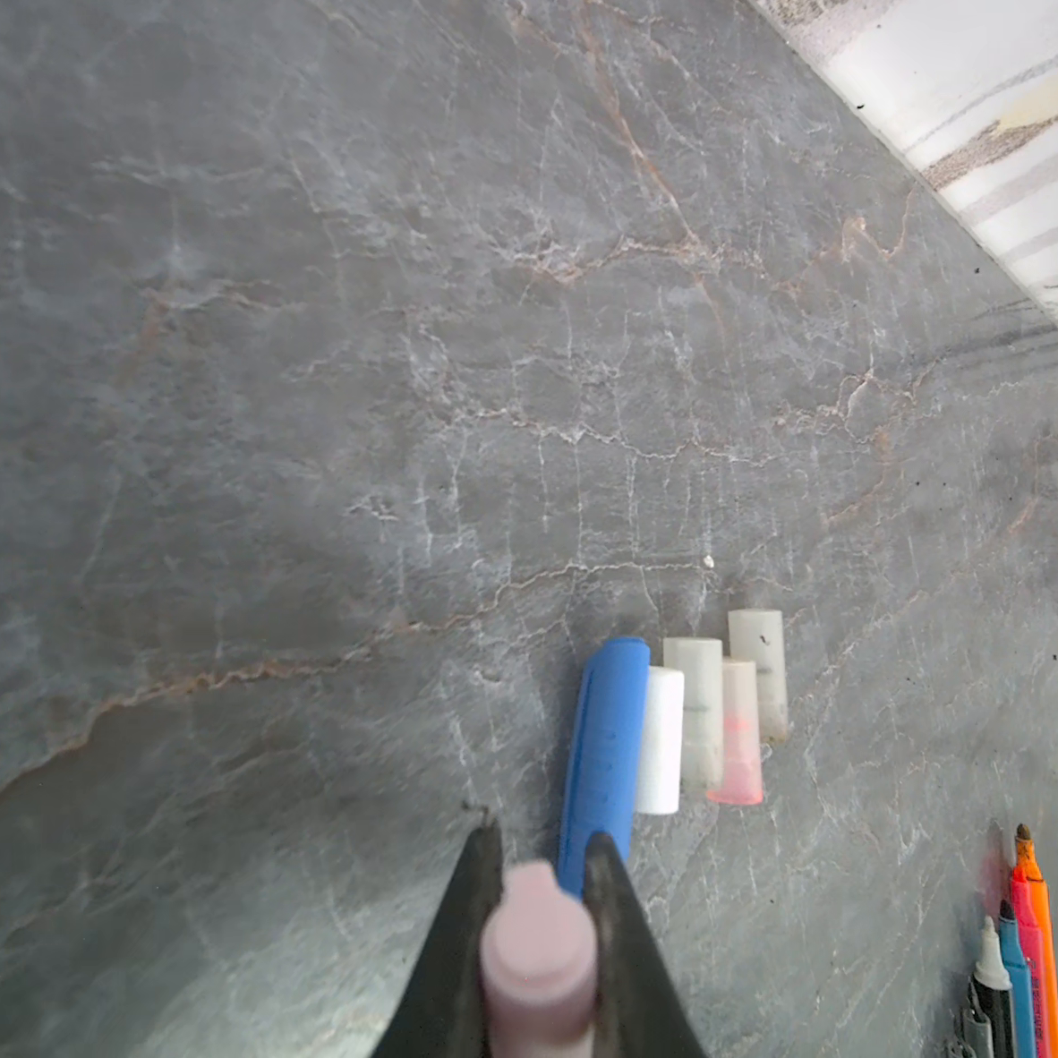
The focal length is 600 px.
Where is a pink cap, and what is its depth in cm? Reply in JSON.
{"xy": [538, 960], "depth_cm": 6.7}
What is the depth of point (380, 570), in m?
0.12
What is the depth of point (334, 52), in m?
0.12
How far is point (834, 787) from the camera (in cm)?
21.9
